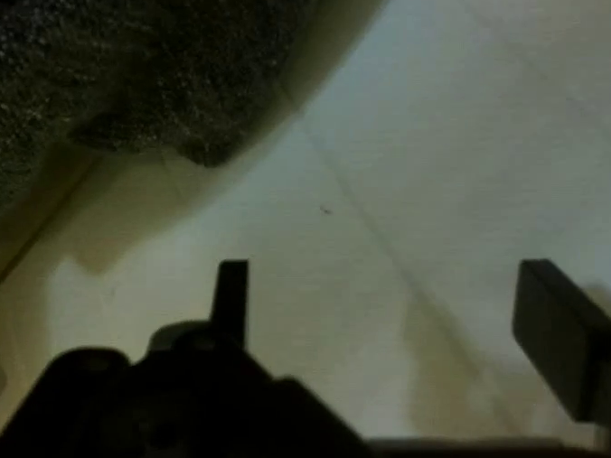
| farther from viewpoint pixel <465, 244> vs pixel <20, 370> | pixel <20, 370> |
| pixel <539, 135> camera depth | 25.0 centimeters |
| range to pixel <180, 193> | 35.8 centimeters |
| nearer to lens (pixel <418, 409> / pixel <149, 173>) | pixel <418, 409> |
